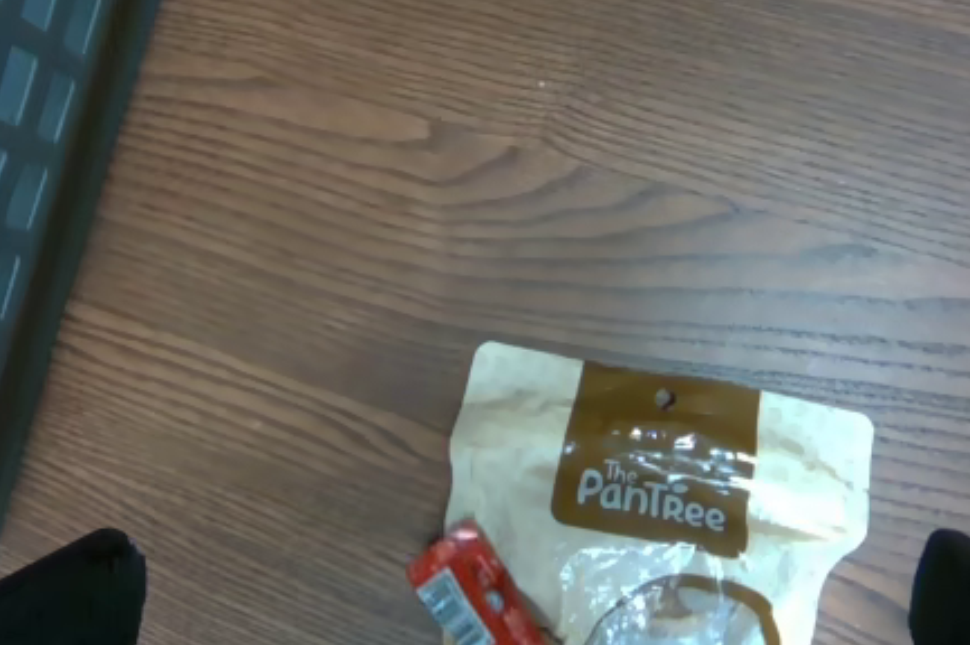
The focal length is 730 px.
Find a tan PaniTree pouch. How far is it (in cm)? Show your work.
Pixel: (659, 480)
Endpoints: (448, 512), (825, 575)
Size in the image = √((825 - 448)² + (575 - 512)²) = 382 px
Physical size ≈ 14.6 cm
Distance from the camera = focal length × physical size / size in the image = 730 × 14.6 / 382 = 27.9 cm
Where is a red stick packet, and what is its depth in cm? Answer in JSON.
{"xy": [496, 628], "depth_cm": 27.1}
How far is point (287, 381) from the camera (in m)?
0.313
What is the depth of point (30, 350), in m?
0.310
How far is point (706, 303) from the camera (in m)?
0.290
